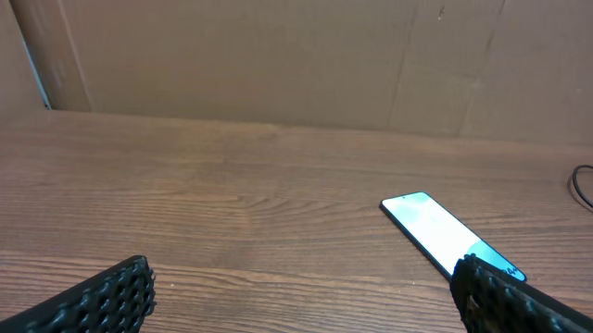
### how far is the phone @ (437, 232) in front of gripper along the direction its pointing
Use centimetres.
20.8 centimetres.

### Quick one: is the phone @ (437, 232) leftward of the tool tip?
Nope.

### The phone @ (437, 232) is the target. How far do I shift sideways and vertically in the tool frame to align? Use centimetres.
16.3 centimetres right / 14.9 centimetres down.

